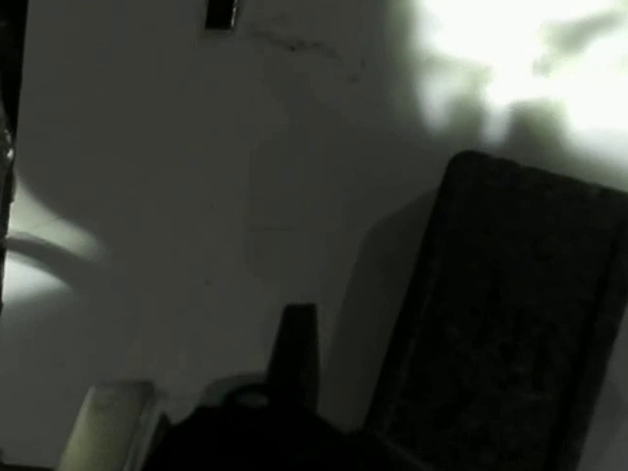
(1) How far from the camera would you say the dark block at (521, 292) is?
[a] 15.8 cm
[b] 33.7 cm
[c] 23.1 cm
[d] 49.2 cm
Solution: a
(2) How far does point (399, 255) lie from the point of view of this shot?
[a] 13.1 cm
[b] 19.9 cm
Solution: b
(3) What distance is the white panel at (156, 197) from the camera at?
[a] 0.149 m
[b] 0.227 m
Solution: b
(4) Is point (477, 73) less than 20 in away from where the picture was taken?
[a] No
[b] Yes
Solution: b
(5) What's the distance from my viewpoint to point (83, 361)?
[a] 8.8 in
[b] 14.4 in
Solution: a
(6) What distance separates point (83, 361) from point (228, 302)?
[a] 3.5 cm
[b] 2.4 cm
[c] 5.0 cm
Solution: c
